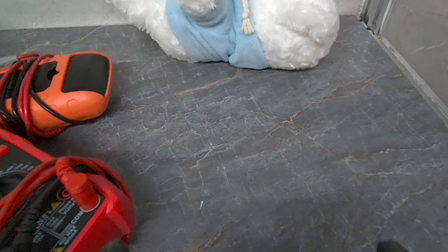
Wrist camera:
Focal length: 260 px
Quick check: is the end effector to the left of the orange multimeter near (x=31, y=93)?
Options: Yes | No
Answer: No
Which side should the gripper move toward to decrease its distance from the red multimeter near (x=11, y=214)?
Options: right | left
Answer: left
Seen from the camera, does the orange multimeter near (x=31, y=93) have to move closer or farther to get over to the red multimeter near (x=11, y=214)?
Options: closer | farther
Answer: closer
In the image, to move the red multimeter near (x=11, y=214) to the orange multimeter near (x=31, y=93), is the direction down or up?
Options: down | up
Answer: up
